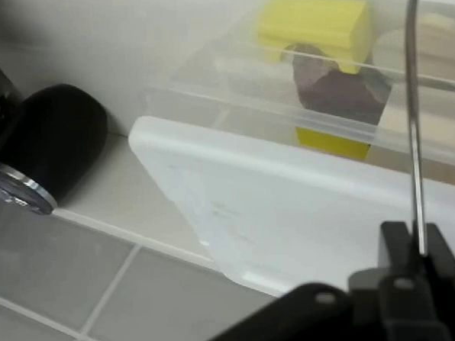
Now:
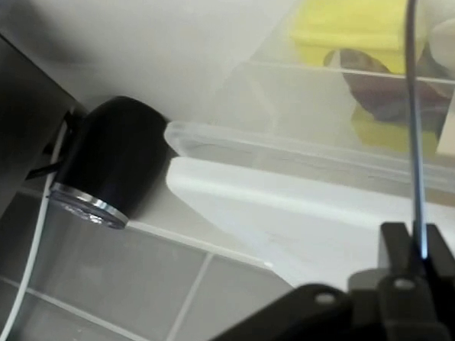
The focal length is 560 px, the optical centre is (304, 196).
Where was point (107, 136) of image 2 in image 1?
[46, 120]
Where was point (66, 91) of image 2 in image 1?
[4, 75]
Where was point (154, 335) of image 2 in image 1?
[71, 321]
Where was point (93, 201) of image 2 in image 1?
[25, 179]
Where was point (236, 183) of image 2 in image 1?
[199, 141]
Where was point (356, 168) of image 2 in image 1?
[313, 126]
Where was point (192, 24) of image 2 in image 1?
[156, 15]
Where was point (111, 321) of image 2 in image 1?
[25, 306]
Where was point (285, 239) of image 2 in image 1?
[231, 208]
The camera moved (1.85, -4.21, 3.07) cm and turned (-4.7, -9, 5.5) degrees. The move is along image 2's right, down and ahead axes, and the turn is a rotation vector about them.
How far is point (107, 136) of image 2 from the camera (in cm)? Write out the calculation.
Match in image 1: (46, 120)
Lens distortion: small
With the camera's turn undone = (46, 120) rotated by (4.7, 9, -5.5) degrees = (136, 98)
Shift in y = 98 - 136 = -38 px
Pixels from centre = 98 - 196 = -98 px
Depth = (focal length · move down - pixels from centre · move ahead) / shift = (560 · (-4.21) - (-98) · 3.07) / (-38) = (-2357.6 - (-300.86)) / (-38) = -2056.74 / (-38) = 54.1 cm
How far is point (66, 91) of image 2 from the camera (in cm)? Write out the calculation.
Match in image 1: (4, 75)
Lens distortion: small
With the camera's turn undone = (4, 75) rotated by (4.7, 9, -5.5) degrees = (93, 60)
Shift in y = 60 - 91 = -31 px
Pixels from centre = 60 - 196 = -136 px
Depth = (focal length · move down - pixels from centre · move ahead) / shift = (560 · (-4.21) - (-136) · 3.07) / (-31) = (-2357.6 - (-417.52)) / (-31) = -1940.08 / (-31) = 62.6 cm
